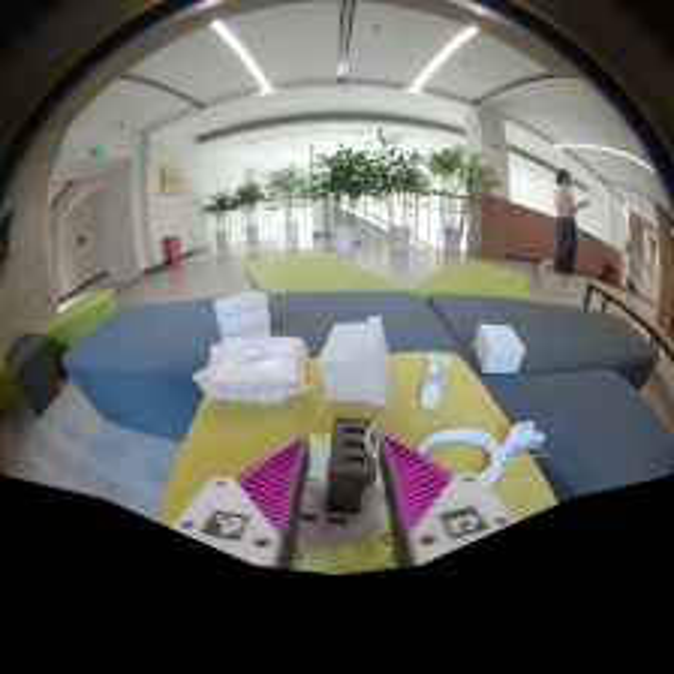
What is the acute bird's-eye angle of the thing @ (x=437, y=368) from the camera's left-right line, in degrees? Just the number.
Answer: 61
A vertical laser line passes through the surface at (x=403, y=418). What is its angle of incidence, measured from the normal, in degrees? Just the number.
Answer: 0
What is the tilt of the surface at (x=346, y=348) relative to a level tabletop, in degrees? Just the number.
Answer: 9
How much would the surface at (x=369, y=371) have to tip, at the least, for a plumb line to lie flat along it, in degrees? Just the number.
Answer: 3
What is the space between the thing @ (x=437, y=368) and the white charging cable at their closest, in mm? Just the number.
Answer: 47
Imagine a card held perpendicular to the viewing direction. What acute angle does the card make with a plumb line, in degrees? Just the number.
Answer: 30
